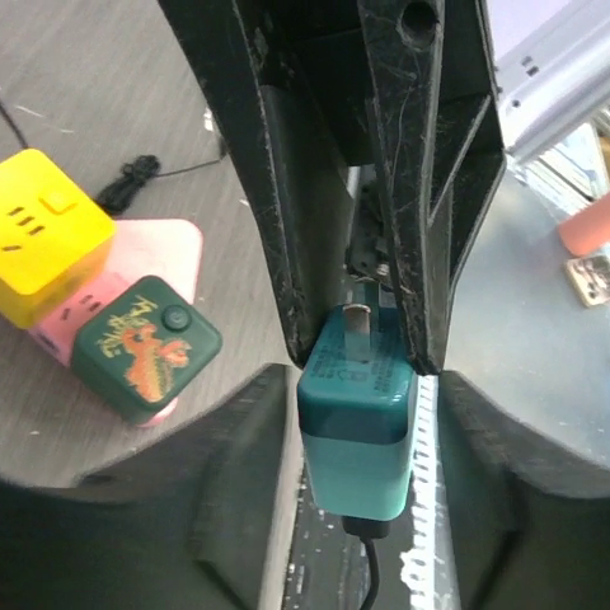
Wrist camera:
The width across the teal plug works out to 1.0 inches.
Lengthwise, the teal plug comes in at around 2.2 inches.
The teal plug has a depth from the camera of 5.0 inches.
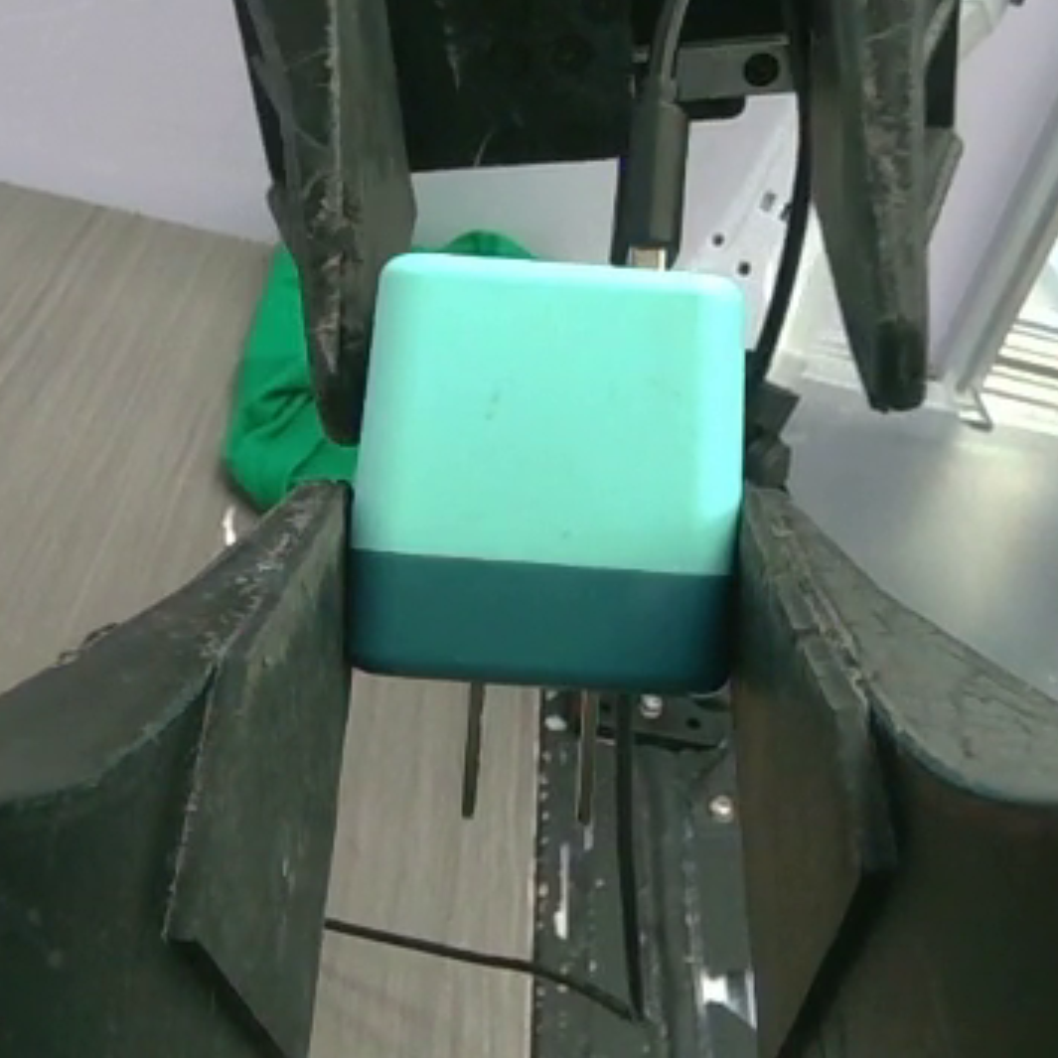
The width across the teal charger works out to 1.5 inches.
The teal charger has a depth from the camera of 5.2 inches.
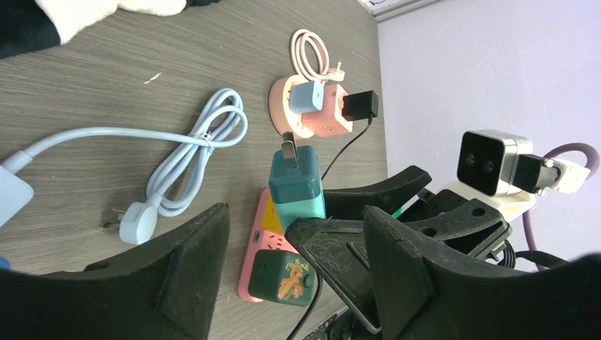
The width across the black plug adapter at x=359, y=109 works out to 1.5 inches.
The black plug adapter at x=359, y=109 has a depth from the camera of 18.0 inches.
